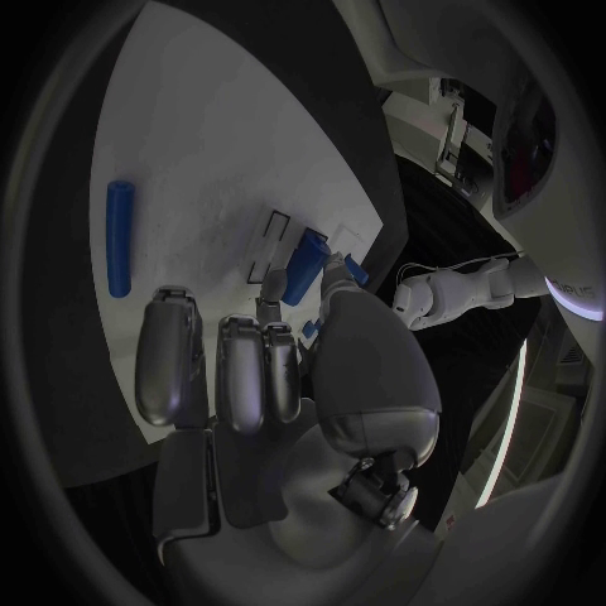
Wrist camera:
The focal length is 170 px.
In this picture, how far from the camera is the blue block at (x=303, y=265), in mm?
154 mm.
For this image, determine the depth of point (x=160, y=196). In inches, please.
2.7 in.
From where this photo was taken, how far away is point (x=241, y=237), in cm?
12.5 cm.
